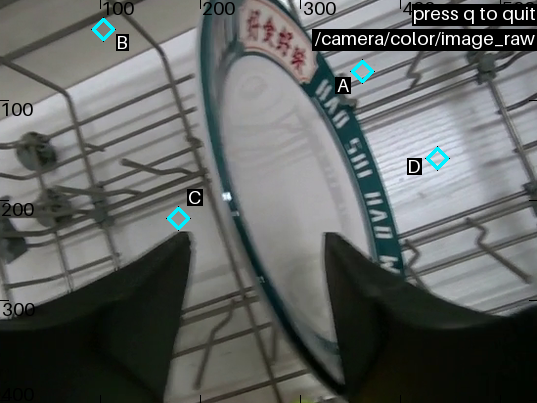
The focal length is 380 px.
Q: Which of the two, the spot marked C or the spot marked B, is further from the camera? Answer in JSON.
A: {"estimate": "spot marked C"}
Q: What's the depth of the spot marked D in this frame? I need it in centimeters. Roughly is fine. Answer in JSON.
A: {"estimate_cm": 29}
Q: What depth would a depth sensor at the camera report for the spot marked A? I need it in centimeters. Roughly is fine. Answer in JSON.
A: {"estimate_cm": 30}
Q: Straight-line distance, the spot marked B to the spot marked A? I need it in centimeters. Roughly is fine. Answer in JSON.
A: {"estimate_cm": 19}
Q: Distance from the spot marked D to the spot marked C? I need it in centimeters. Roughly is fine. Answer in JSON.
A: {"estimate_cm": 21}
